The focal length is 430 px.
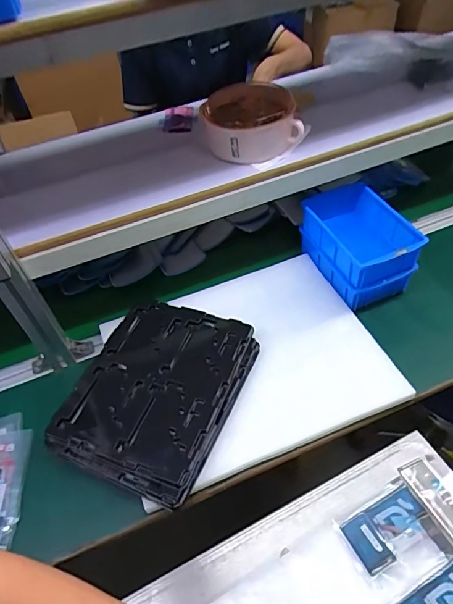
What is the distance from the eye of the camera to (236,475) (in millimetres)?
596

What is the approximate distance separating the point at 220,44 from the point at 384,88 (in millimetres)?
566

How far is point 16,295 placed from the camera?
60.0cm

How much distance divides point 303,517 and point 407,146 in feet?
1.996

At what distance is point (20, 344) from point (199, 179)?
1.387ft

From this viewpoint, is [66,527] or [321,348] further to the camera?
[321,348]

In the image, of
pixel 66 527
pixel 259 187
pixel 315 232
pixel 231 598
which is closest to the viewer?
pixel 231 598

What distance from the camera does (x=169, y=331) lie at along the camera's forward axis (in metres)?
0.722

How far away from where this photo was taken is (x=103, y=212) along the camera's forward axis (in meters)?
0.647

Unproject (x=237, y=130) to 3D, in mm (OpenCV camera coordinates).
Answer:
(16, -256, 644)

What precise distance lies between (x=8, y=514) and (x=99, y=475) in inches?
5.18

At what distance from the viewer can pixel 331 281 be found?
0.783 m

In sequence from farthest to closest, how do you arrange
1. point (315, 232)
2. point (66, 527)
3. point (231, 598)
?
point (315, 232) → point (66, 527) → point (231, 598)

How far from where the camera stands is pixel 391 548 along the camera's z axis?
529 millimetres

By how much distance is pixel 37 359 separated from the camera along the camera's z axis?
72.6 centimetres

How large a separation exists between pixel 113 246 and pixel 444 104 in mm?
600

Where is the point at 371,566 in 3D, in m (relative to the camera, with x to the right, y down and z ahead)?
(0.175, 0.319, 0.522)

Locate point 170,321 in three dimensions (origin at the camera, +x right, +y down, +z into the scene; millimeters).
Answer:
(-94, 33, 723)

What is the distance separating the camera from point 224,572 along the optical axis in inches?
21.66

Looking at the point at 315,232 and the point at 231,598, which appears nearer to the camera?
the point at 231,598

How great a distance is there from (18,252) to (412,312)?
2.178ft

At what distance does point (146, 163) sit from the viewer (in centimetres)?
69.9

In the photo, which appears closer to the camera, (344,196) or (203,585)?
(203,585)
